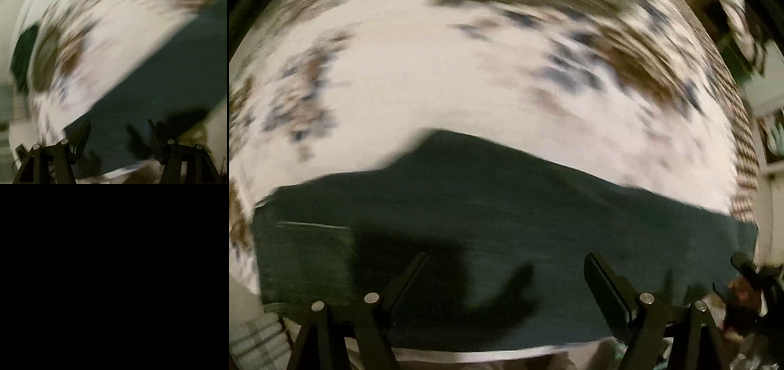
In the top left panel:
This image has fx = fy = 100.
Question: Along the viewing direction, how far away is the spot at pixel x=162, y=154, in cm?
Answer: 5.9

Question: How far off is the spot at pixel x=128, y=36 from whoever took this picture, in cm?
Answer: 8.8

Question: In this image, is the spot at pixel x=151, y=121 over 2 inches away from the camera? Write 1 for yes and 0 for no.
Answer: 1

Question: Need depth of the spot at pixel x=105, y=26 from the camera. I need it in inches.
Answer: 3.8

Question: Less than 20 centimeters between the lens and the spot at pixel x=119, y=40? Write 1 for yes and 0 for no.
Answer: 1

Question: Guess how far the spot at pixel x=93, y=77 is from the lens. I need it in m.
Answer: 0.120

